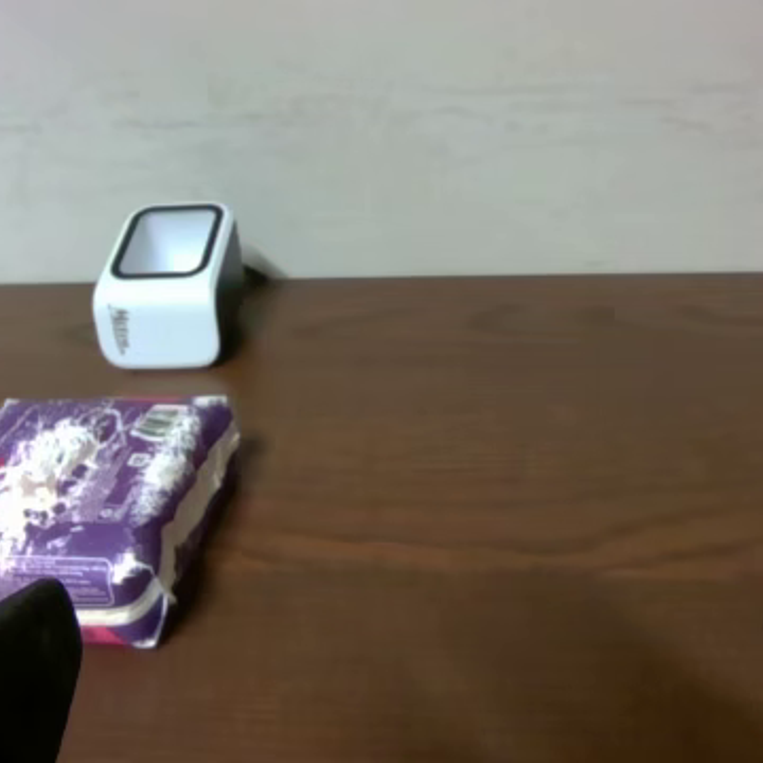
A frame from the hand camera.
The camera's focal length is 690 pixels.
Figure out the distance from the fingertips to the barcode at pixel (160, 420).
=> The barcode at pixel (160, 420) is 11 inches away.
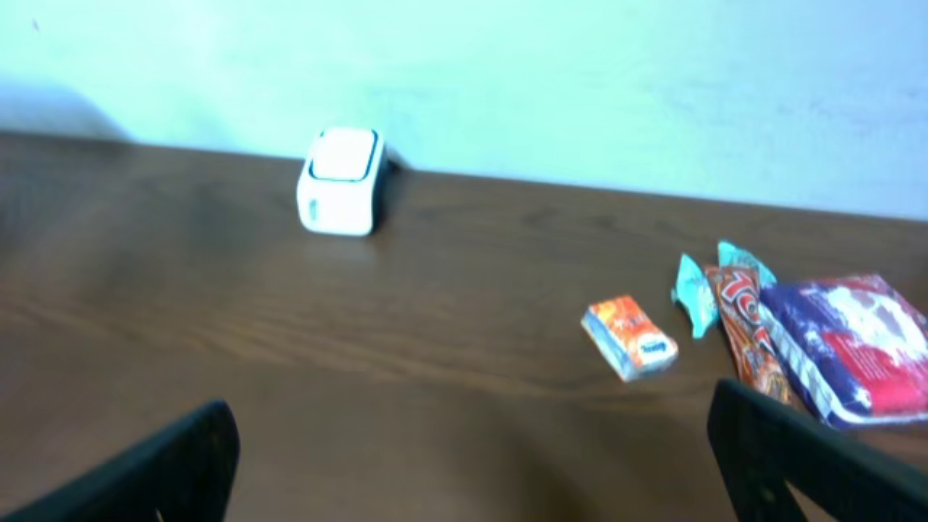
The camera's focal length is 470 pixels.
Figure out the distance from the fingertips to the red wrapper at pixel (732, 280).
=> The red wrapper at pixel (732, 280) is 17 inches away.
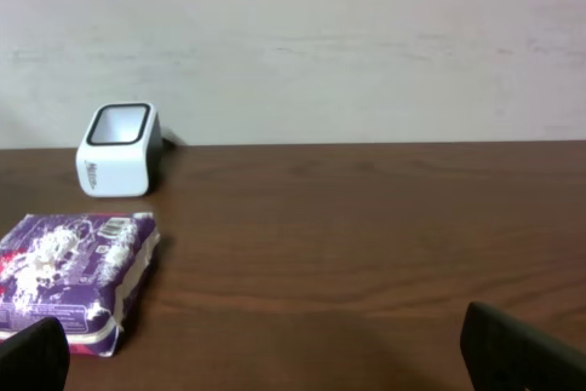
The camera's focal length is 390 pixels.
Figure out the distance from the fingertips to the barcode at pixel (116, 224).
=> The barcode at pixel (116, 224) is 11 inches away.
